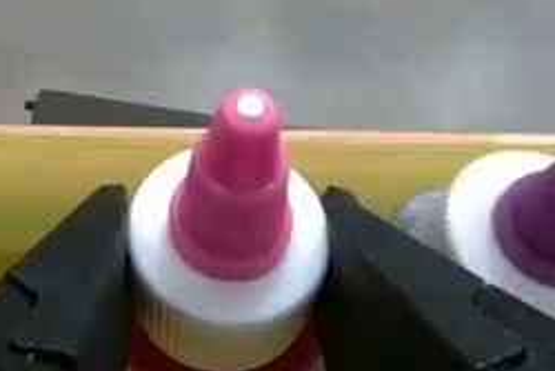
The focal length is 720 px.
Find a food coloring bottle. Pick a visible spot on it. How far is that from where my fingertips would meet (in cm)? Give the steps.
Where the fingertips would meet: at (239, 230), depth ≈ 11.0 cm
Food coloring bottle: at (225, 198), depth ≈ 8.3 cm
Ahead = object depth - fingertip depth = 8.3 - 11.0 = -2.7 cm
Right of the fingertips ≈ -0.4 cm
Down from the fingertips ≈ -0.8 cm
Total distance = sqrt(ahead^2 + right^2 + down^2) = sqrt((-2.7)^2 + (-0.4)^2 + (-0.8)^2) = 2.8 cm
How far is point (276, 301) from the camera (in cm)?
8.8
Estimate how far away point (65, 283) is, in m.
0.074
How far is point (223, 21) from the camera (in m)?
1.283
